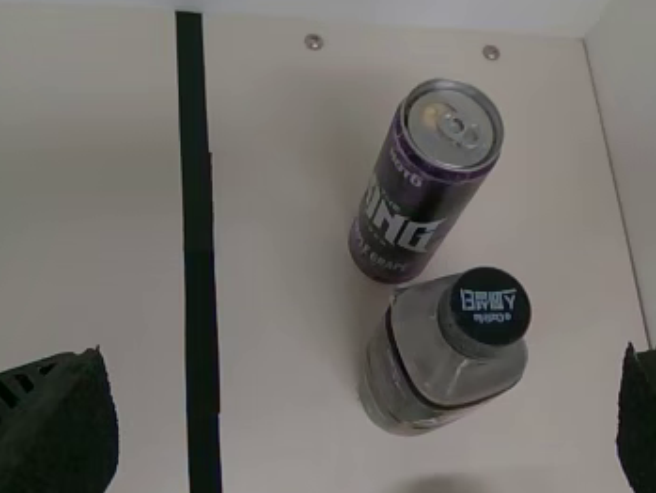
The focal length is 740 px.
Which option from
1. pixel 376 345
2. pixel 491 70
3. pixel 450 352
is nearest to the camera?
pixel 450 352

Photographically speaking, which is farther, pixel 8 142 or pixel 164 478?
pixel 8 142

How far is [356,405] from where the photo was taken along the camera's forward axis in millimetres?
462

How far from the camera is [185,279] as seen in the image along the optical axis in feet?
1.578

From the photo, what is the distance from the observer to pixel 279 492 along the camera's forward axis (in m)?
0.435

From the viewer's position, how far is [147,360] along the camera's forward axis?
0.457 metres

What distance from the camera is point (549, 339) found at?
0.498m

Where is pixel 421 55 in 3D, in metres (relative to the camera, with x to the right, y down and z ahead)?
(0.073, -0.145, 0.578)

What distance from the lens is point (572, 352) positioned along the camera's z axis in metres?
0.496

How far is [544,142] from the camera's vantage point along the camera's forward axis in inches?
22.16

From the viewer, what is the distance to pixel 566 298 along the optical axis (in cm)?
51.3

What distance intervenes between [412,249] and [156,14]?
10.33 inches

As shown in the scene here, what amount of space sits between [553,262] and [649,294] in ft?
0.244

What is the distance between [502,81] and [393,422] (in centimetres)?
29.5

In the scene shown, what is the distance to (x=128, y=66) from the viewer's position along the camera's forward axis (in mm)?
538

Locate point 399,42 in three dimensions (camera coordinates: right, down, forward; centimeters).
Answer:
(5.6, -15.5, 58.0)

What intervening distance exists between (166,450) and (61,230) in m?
0.153

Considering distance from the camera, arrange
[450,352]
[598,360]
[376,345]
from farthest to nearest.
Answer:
[598,360]
[376,345]
[450,352]

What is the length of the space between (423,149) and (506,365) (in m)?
0.114

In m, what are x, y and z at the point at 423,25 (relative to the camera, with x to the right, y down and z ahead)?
(0.076, -0.171, 0.588)

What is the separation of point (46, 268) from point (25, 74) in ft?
0.455

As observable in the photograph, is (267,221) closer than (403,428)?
No
